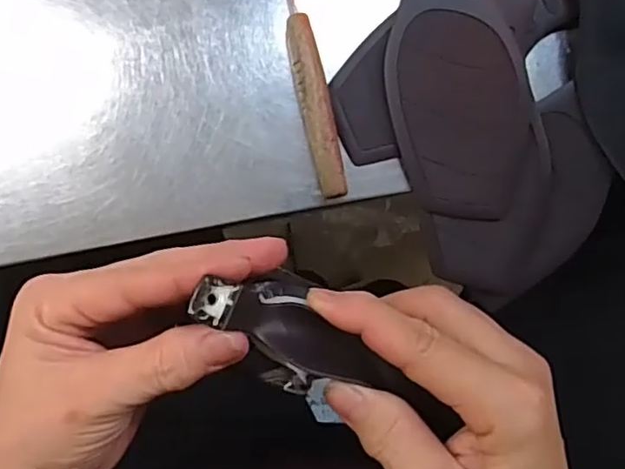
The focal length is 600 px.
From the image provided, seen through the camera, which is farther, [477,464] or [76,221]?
[76,221]

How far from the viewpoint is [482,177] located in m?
0.330

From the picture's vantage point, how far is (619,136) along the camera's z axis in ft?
1.062

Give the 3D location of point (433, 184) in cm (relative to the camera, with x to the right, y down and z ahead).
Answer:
(6.8, -2.8, 33.0)

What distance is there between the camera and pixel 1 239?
0.330 m

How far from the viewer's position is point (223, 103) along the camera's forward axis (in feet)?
1.089

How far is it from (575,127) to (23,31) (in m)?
0.311

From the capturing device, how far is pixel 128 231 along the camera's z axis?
0.332m

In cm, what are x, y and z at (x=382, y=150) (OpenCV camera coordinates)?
(4.0, -4.7, 33.0)

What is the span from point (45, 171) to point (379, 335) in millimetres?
206

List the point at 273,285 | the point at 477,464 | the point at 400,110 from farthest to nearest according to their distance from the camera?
the point at 400,110 → the point at 273,285 → the point at 477,464

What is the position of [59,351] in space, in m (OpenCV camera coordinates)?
(-0.095, 0.043, 0.243)

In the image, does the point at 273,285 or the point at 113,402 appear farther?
the point at 273,285

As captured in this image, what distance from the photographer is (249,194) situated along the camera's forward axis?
1.095 ft

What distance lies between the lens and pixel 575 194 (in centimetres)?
33.4

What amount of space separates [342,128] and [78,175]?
143 mm

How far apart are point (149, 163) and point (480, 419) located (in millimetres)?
214

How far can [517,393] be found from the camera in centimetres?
21.5

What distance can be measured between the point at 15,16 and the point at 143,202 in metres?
0.122

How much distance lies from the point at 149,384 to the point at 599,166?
26.0cm

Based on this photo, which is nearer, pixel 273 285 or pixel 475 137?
pixel 273 285

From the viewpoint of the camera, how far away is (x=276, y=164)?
0.334m

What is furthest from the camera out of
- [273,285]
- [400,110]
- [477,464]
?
[400,110]
